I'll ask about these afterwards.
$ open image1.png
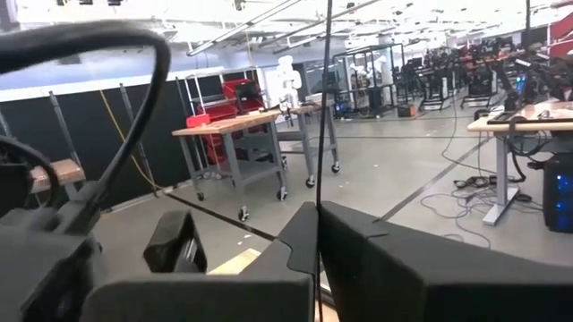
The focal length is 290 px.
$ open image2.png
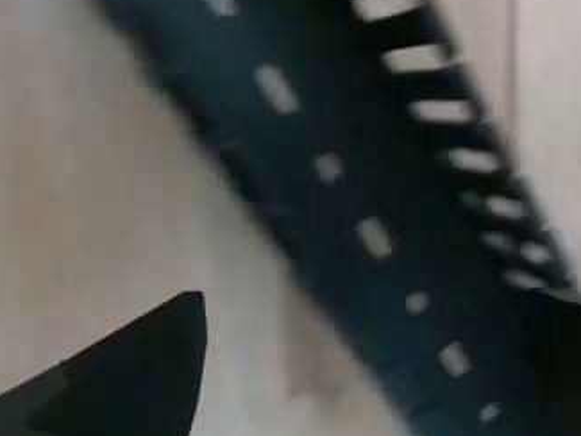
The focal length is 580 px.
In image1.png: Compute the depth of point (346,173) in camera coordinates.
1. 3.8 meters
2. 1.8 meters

1. 3.8 meters

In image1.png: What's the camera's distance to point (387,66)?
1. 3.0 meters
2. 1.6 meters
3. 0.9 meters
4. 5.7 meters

4. 5.7 meters

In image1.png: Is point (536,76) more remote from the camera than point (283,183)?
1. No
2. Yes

1. No

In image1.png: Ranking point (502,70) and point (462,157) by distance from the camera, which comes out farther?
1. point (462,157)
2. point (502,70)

1. point (462,157)

